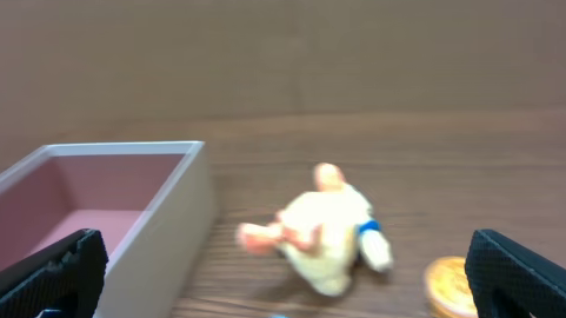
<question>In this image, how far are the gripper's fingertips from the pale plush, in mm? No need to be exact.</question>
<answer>182 mm.</answer>
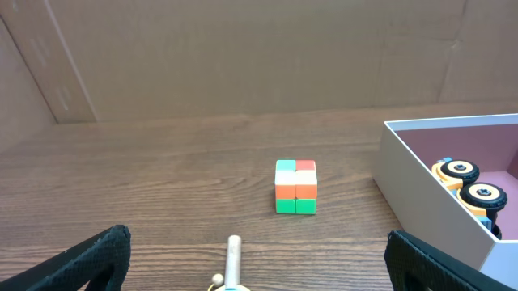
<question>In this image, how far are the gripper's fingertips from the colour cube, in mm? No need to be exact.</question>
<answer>229 mm.</answer>
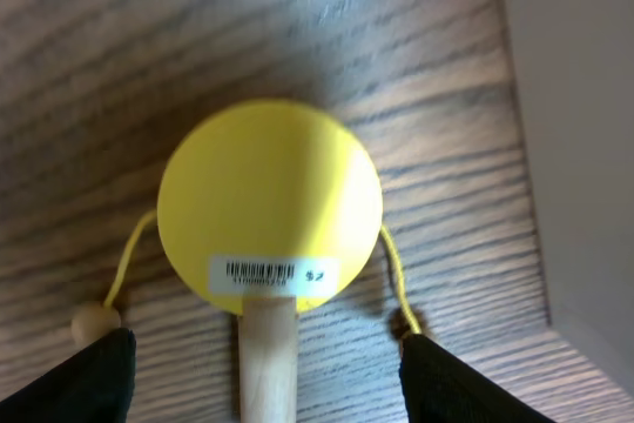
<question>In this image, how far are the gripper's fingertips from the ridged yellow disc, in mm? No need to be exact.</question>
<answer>41 mm.</answer>
